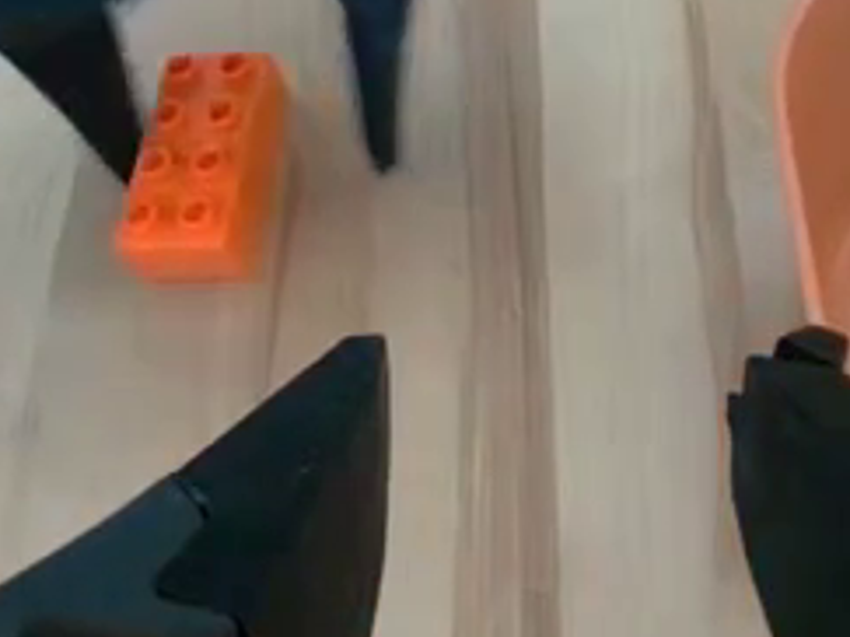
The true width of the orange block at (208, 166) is 3.8cm.
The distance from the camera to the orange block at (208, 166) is 30.4cm.
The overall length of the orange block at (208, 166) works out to 6.6cm.
